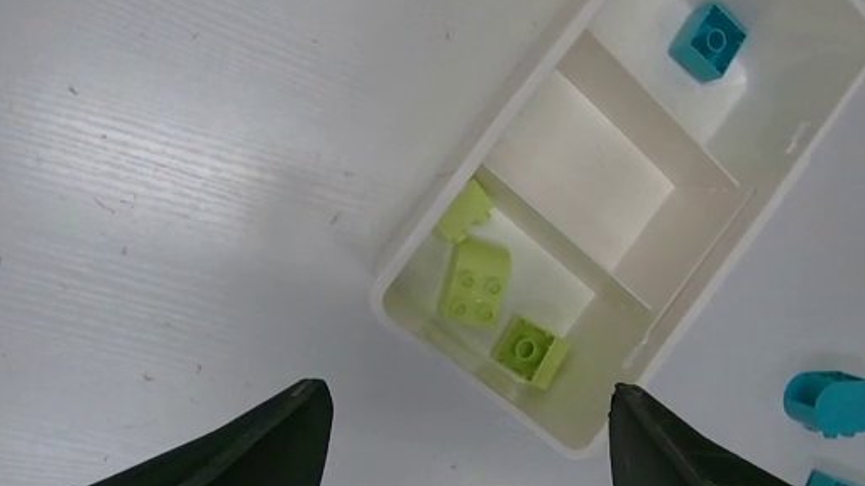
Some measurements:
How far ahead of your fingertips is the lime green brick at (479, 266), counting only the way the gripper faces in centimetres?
Estimated 18.0 cm.

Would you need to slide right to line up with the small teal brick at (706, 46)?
Yep.

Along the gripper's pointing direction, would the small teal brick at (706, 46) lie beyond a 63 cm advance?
Nope.

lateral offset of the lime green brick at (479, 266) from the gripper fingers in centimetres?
Close to 0.1 cm to the right.

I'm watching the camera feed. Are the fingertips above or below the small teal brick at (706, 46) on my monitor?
In the image, the fingertips are below the small teal brick at (706, 46).

